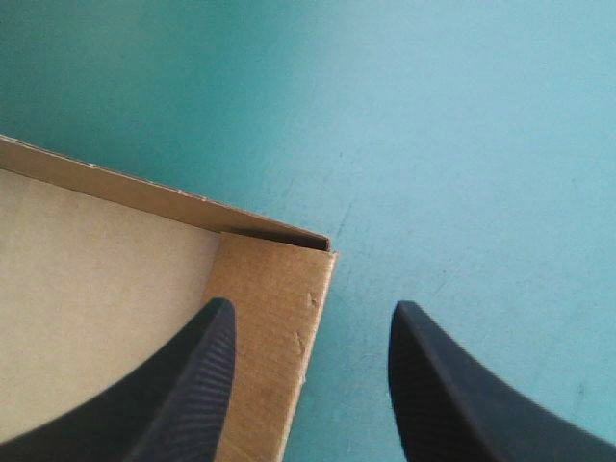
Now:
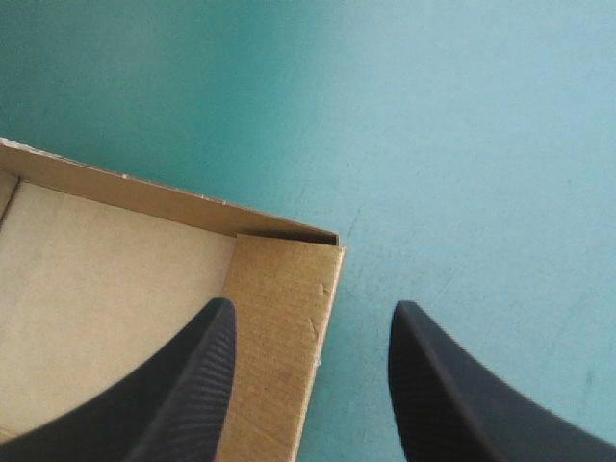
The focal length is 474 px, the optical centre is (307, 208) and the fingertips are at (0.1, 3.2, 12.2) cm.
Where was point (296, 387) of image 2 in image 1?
[279, 405]
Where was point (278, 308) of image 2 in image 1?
[262, 317]
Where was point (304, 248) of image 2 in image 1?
[292, 252]
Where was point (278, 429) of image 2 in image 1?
[259, 449]
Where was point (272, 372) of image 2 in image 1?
[254, 386]
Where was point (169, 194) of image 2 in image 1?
[145, 187]
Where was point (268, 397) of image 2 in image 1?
[249, 414]
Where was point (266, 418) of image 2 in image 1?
[246, 436]
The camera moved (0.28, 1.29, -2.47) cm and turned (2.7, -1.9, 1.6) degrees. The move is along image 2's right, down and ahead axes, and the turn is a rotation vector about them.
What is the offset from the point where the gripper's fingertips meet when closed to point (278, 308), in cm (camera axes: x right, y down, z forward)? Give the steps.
Match in image 1: (262, 317)
Lens distortion: small
With the camera's turn undone = (262, 317) rotated by (-2.7, 1.9, -1.6) degrees = (281, 341)
Disparity in y = 341 - 308 = 33 px
Pixels from centre = 341 - 208 = 133 px
Depth = (focal length * move down - pixels from centre * move ahead) / disparity = (474 * 1.29 - 133 * (-2.47)) / 33 = (611.46 - (-328.51)) / 33 = 939.97 / 33 = 28.5 cm
Right of the camera = (x - centre x) * depth / focal length = (278 - 307) * 28.5 / 474 = -1.7 cm
Down from the camera = (y - centre y) * depth / focal length = (308 - 208) * 28.5 / 474 = 6.0 cm
From the fingertips = (right, down, depth) - fingertips = (-1.7, 6.0, 28.5) - (0.1, 3.2, 12.2) = (-1.8, 2.8, 16.3) cm
Would closing now pinch that exact spot? no
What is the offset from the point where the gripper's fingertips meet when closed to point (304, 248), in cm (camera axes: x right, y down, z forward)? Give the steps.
Match in image 1: (292, 252)
Lens distortion: small
With the camera's turn undone = (292, 252) rotated by (-2.7, 1.9, -1.6) degrees = (309, 275)
Disparity in y = 275 - 248 = 27 px
Pixels from centre = 275 - 208 = 67 px
Depth = (focal length * move down - pixels from centre * move ahead) / disparity = (474 * 1.29 - 67 * (-2.47)) / 27 = (611.46 - (-165.49)) / 27 = 776.95 / 27 = 28.8 cm
Right of the camera = (x - centre x) * depth / focal length = (304 - 307) * 28.8 / 474 = -0.2 cm
Down from the camera = (y - centre y) * depth / focal length = (248 - 208) * 28.8 / 474 = 2.4 cm
From the fingertips = (right, down, depth) - fingertips = (-0.2, 2.4, 28.8) - (0.1, 3.2, 12.2) = (-0.3, -0.8, 16.6) cm
Would closing now pinch that exact spot? no
